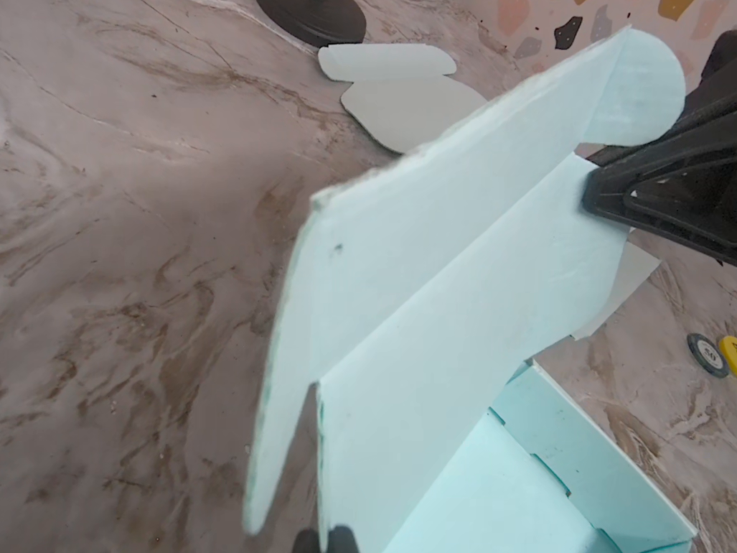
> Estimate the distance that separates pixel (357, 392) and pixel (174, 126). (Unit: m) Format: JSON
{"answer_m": 0.251}
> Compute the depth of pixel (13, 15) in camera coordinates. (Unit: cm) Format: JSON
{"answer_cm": 28.8}
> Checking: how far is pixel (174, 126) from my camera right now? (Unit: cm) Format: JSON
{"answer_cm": 30.0}
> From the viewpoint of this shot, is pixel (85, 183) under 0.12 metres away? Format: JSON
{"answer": false}
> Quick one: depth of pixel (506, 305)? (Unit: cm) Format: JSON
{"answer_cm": 17.9}
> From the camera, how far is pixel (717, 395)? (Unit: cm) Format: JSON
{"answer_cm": 42.4}
